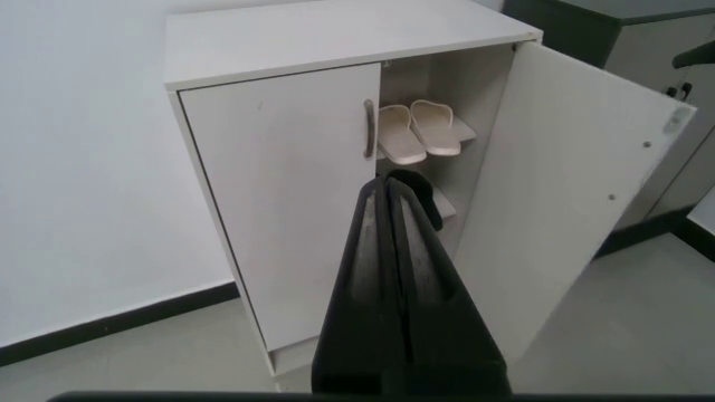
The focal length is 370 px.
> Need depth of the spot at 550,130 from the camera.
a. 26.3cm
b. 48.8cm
b. 48.8cm
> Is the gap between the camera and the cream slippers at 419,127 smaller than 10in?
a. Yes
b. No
b. No
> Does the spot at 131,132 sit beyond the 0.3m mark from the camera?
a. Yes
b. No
a. Yes
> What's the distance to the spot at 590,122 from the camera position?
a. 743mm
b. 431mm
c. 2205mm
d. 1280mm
b. 431mm
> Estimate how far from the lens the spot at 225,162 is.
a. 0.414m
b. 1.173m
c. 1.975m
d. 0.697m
a. 0.414m
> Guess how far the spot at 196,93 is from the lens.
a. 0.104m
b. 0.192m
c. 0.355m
c. 0.355m
